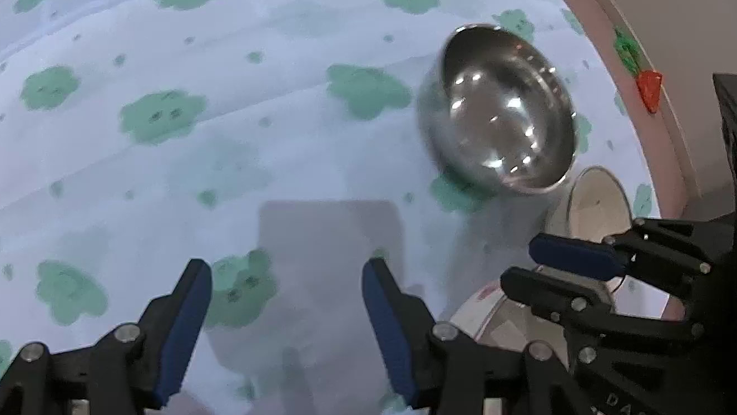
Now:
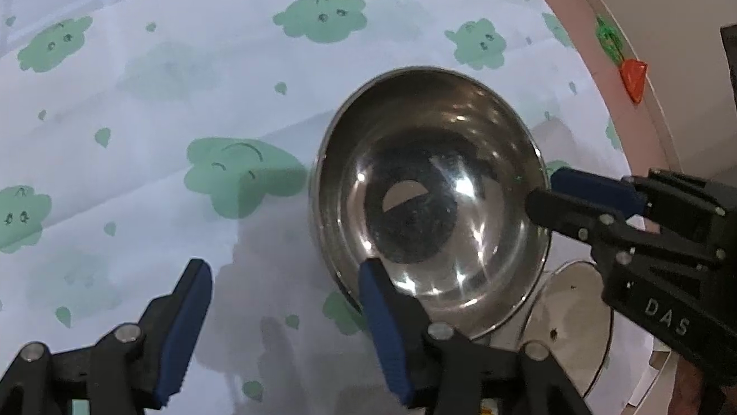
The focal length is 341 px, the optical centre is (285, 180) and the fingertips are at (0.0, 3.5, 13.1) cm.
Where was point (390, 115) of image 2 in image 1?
[471, 54]
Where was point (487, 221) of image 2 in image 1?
[535, 128]
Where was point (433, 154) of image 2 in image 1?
[497, 81]
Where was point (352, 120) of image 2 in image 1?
[452, 48]
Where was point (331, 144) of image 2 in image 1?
[444, 66]
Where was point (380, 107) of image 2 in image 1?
[464, 49]
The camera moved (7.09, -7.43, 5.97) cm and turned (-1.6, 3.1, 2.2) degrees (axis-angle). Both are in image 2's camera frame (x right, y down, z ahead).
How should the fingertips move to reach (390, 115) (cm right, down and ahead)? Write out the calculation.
Match in image 1: (471, 54)
Lens distortion: too large to triangulate
Estimated depth ≈ 15.7 cm
Right of the camera ≈ 5.1 cm
Down from the camera ≈ -3.1 cm
Offset = (right, down, depth) - fingertips = (5.1, -3.1, 15.7) - (0.0, 3.5, 13.1) = (5.1, -6.6, 2.6) cm
Would closing now pinch that exact spot? no
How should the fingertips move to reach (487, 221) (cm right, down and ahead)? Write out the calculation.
Match in image 1: (535, 128)
Lens distortion: too large to triangulate
Estimated depth ≈ 15.6 cm
Right of the camera ≈ 10.6 cm
Down from the camera ≈ 2.2 cm
Offset = (right, down, depth) - fingertips = (10.6, 2.2, 15.6) - (0.0, 3.5, 13.1) = (10.6, -1.3, 2.5) cm
Would closing now pinch that exact spot? no
